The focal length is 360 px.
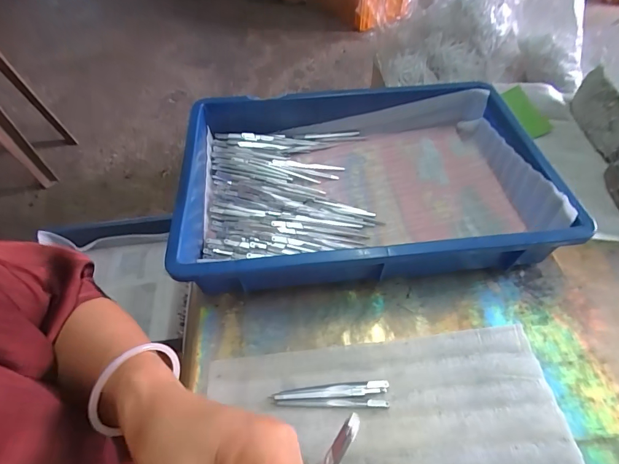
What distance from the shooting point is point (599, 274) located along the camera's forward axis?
16.36 inches

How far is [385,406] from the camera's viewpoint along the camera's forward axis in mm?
331

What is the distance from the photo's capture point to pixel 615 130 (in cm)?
51.2

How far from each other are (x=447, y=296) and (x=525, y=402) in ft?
0.393

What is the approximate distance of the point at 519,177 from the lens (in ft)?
1.481

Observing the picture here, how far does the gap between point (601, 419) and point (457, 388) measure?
12.6 cm

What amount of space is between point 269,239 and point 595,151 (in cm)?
51.6

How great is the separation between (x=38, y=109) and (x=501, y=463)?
1.701 meters

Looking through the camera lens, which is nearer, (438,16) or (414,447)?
(414,447)

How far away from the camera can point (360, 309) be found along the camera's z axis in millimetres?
394

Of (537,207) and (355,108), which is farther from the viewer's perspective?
(355,108)

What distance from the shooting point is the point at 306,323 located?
0.386 meters

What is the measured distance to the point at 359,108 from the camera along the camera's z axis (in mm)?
527

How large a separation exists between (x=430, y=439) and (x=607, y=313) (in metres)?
0.246

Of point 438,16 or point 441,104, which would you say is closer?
point 441,104

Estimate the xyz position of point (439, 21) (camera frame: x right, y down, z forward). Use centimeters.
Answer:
(33.7, -54.6, 93.4)

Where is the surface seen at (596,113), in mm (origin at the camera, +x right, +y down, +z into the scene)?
(432, -178, 541)

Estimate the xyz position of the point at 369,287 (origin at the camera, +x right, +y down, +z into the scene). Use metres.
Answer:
(0.068, 0.063, 0.407)

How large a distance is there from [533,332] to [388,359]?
0.158 meters

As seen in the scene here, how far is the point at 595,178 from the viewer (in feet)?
1.708

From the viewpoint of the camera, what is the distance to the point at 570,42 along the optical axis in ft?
2.748

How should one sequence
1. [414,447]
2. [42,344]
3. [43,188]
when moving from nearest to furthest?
1. [42,344]
2. [414,447]
3. [43,188]

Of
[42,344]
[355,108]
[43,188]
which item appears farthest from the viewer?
[43,188]
